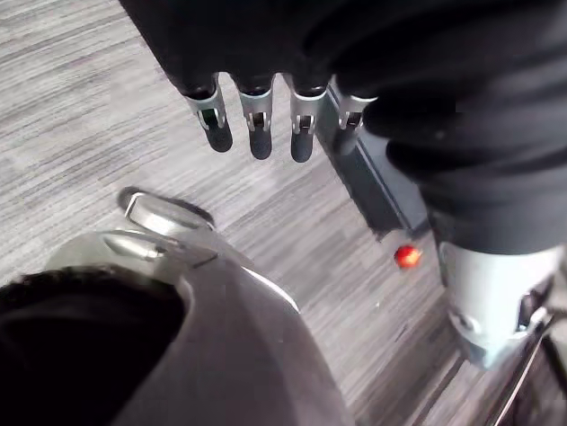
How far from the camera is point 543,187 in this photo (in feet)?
0.20

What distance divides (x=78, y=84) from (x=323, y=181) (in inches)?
21.35

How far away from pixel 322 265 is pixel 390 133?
64.3cm

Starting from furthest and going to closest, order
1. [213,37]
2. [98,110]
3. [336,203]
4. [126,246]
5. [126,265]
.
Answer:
[336,203] → [98,110] → [126,246] → [126,265] → [213,37]

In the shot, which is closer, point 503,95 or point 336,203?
point 503,95

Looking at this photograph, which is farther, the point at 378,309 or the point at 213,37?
the point at 378,309

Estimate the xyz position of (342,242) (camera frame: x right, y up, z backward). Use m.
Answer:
(0.158, -0.078, -0.715)

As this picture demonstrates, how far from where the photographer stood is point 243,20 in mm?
65

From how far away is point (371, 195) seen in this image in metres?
0.74

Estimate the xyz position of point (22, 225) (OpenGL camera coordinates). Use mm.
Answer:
(-459, -22, -487)

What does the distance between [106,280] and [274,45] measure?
153 mm

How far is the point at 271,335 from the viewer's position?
0.14 metres

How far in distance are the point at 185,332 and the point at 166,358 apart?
0.02 metres

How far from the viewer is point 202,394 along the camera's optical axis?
0.308 ft

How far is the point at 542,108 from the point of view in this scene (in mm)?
51

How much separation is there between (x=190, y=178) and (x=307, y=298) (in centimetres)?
39.9

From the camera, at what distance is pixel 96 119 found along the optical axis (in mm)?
537

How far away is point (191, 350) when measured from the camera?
10.9cm

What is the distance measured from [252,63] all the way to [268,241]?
57.7cm

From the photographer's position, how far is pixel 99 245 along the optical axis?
0.746 feet

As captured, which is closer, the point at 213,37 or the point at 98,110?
the point at 213,37

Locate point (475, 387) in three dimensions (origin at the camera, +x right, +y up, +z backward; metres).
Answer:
(0.627, -0.570, -0.851)

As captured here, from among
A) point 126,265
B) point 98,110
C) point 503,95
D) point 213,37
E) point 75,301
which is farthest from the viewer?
point 98,110
